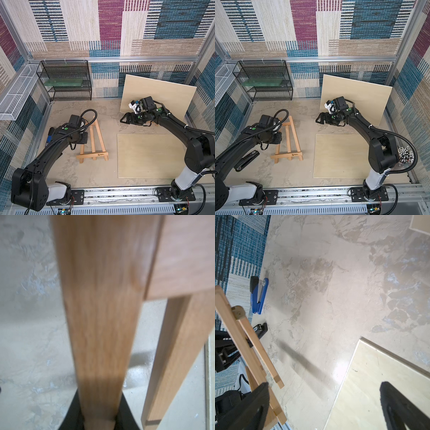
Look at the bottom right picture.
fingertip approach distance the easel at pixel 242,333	4.3 in
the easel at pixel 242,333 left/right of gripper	left
